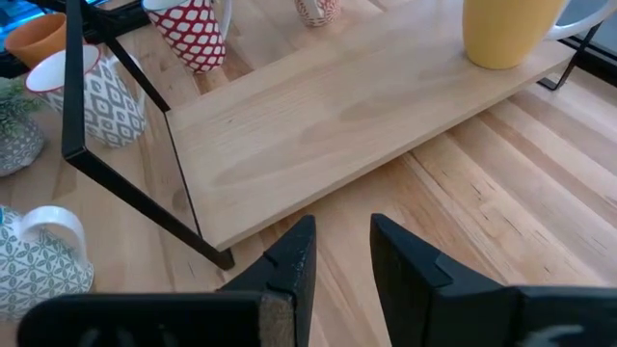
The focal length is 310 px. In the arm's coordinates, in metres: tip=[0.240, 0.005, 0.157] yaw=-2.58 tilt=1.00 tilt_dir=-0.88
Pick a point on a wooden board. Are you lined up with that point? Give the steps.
Wooden board: pixel (290, 131)
Spot straight below the gripper: (370, 325)
Gap right in the picture ≈ -0.060 m
Gap up in the picture ≈ 0.173 m
Picture right, in the arm's axes = (cos(yaw), sin(yaw)) = (cos(-2.58), sin(-2.58)) = (-0.846, -0.533)
Picture up, in the arm's axes = (-sin(yaw), cos(yaw)) = (0.533, -0.846)
Move = gap right × picture right + gap up × picture up = -0.060 × (-0.846, -0.533) + 0.173 × (0.533, -0.846) = (0.143, -0.114) m
Goal = tip + move = (0.240, 0.005) + (0.143, -0.114) = (0.383, -0.109) m
Length of the move = √(0.143² + (-0.114)²) = 0.183 m
Lined up (within 0.02 m)? 0.183 ≥ 0.02, so no
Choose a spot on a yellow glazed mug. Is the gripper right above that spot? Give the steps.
Yellow glazed mug: pixel (506, 24)
Spot straight below the gripper: (370, 325)
Gap right in the picture ≈ 0.143 m
Gap up in the picture ≈ 0.214 m
Picture right, in the arm's axes = (cos(yaw), sin(yaw)) = (cos(-2.58), sin(-2.58)) = (-0.846, -0.533)
Picture up, in the arm's axes = (-sin(yaw), cos(yaw)) = (0.533, -0.846)
Move = gap right × picture right + gap up × picture up = 0.143 × (-0.846, -0.533) + 0.214 × (0.533, -0.846) = (-0.007, -0.257) m
Goal = tip + move = (0.240, 0.005) + (-0.007, -0.257) = (0.233, -0.252) m
Length of the move = √((-0.007)² + (-0.257)²) = 0.257 m
Lined up (within 0.02 m)? 0.257 ≥ 0.02, so no
